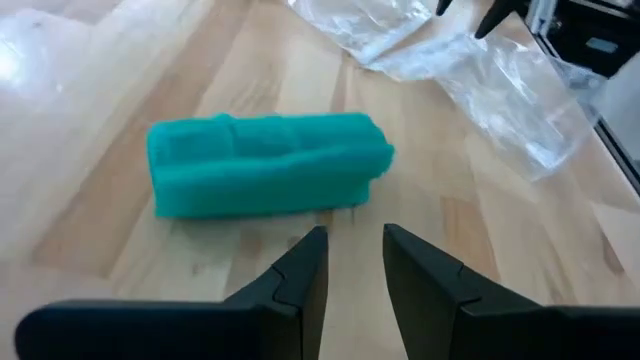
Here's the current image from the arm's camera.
- At what distance from the camera does the spot at (157, 113) appear? Round it.
- 18 cm
- From this vantage point, how far off is the spot at (178, 40)? Round it.
- 23 cm
- Measure how far the spot at (319, 131) and the spot at (157, 113) are from each other. Round it.
- 10 cm
